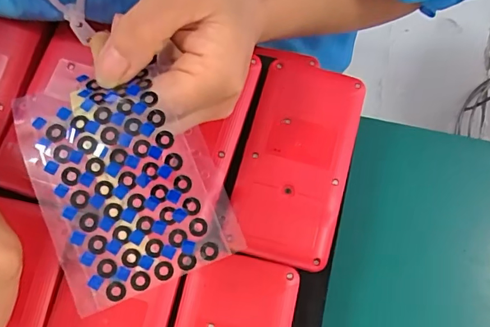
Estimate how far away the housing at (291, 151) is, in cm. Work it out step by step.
Opposite edges: (316, 66), (269, 260)
True size ≈ 11.7 cm
Apparent size = √((316 - 269)² + (260 - 66)²) = 200 px
Focal length ≈ 440 px
Depth = focal length · true size / apparent size = 440 · 11.7 / 200 = 25.7 cm
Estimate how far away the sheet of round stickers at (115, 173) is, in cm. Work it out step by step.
Opposite edges: (66, 60), (150, 289)
True size ≈ 10.3 cm
Apparent size = √((150 - 66)² + (289 - 60)²) = 244 px
Depth = focal length · true size / apparent size = 440 · 10.3 / 244 = 18.6 cm
